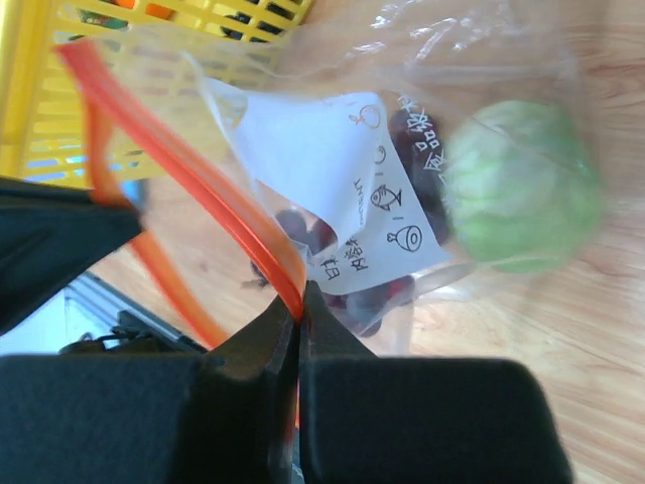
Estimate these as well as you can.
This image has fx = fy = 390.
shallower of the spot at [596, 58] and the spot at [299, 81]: the spot at [596, 58]
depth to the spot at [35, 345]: 29.6 inches
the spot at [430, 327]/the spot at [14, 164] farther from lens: the spot at [430, 327]
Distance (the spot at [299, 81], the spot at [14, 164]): 9.4 inches
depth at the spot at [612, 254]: 10.1 inches
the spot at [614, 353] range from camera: 10.4 inches
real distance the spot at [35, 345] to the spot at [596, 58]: 37.0 inches
